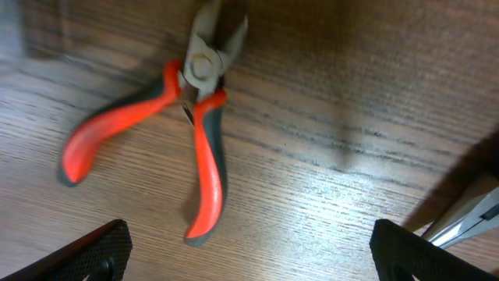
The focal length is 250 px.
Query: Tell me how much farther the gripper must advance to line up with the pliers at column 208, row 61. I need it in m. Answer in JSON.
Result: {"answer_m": 0.021}
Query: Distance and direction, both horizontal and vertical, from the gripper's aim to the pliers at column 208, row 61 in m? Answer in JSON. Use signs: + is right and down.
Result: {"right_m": -0.014, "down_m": -0.059}
